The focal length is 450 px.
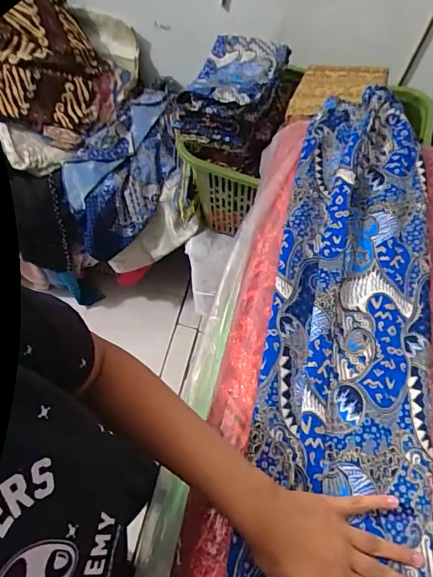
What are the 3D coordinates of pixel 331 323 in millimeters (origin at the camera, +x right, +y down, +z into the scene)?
(123, 37, 479)

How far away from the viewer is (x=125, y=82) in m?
1.172

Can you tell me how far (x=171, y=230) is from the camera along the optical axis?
1244mm

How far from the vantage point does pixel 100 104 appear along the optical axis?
114.3 centimetres

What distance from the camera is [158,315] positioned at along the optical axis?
1526 mm

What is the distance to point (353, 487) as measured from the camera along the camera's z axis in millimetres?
404

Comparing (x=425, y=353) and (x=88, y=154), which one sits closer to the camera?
(x=425, y=353)

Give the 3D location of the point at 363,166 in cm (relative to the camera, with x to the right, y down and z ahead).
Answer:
(19.3, -16.1, 58.8)

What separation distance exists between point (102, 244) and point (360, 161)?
2.661 ft

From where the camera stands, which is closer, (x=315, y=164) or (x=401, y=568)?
(x=401, y=568)

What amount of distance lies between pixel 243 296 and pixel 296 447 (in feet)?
0.606

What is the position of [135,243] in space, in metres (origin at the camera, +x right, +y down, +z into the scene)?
(-0.227, -0.126, 1.255)

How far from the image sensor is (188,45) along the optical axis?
3.649ft

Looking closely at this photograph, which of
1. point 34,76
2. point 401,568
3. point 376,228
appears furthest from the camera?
point 34,76

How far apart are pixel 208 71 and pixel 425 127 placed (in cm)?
52.9

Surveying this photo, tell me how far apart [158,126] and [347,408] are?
99.5 cm

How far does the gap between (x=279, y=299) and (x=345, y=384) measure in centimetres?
11.2

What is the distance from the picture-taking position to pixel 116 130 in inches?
45.12

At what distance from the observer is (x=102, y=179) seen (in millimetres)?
1138

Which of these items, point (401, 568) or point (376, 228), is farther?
point (376, 228)

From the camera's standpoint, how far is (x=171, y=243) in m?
1.274

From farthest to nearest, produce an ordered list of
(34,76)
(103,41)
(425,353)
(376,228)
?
(103,41) → (34,76) → (376,228) → (425,353)

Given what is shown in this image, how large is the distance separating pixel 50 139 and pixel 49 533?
102.5cm
